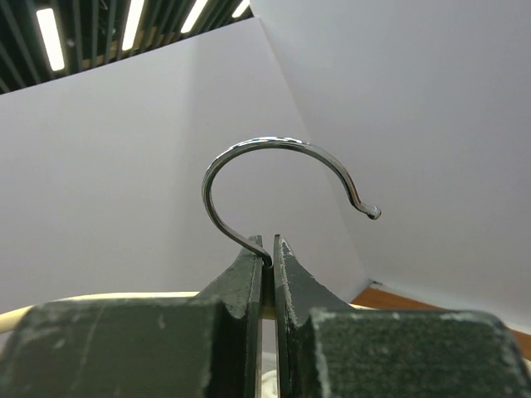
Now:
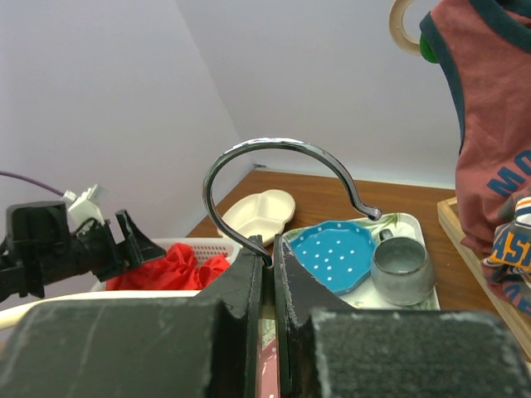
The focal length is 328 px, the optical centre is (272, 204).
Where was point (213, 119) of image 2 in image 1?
[334, 237]
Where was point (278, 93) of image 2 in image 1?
[401, 223]
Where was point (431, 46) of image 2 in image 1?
out of view
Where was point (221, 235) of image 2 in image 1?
hidden
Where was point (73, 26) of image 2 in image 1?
[234, 169]
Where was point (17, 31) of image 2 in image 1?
[198, 176]
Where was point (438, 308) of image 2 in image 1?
on the gripper
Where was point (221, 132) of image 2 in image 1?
[340, 249]
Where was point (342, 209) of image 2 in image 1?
hidden
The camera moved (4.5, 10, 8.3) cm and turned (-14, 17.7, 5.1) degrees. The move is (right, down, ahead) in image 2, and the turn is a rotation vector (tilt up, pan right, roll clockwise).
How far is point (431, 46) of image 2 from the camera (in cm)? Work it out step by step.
Same point in image 1: out of view, so can't triangulate
Estimated depth ≈ 33.6 cm
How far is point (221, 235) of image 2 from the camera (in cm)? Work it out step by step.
Same point in image 1: hidden, so can't triangulate
Estimated depth ≈ 86.2 cm
